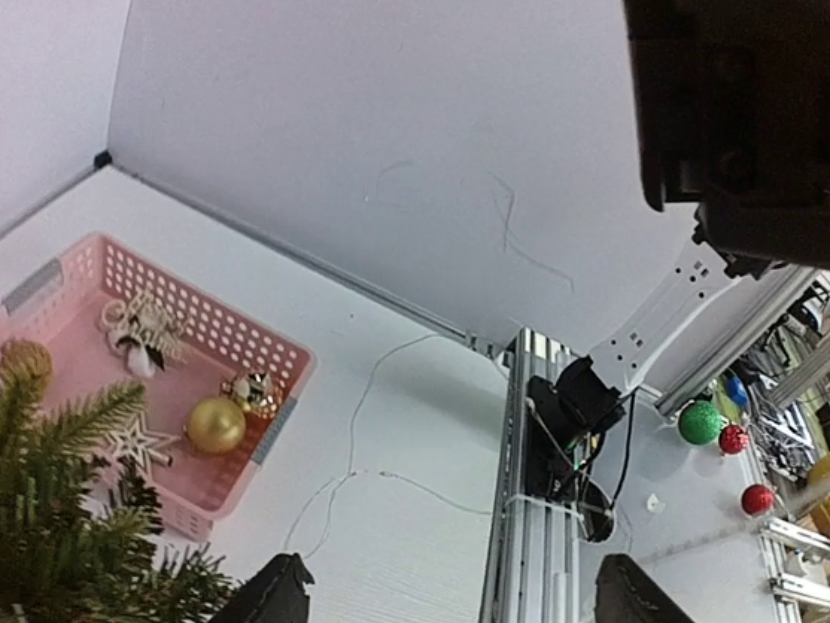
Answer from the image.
[request] Would moving the gripper left in the camera's view bring it closer to the tree?
[reply] yes
[request] Mirror this picture across its vertical midline: is the gold ball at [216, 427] now right or left of centre?
[reply] right
[request] If the hand sits mid-frame, which side of it, left or right, has less room to spare because of the gold ball?
[reply] left
[request] Measuring x from the photo's centre, increasing to the left, is the tree's horizontal error negative or positive?
[reply] positive
[request] If a sensor reports each object's distance from the lens in meters, which reading would be higher, the gold ball or the tree?
[reply] the gold ball
[request] Would it be correct to say the gold ball sits farther from the lens than the tree?
[reply] yes
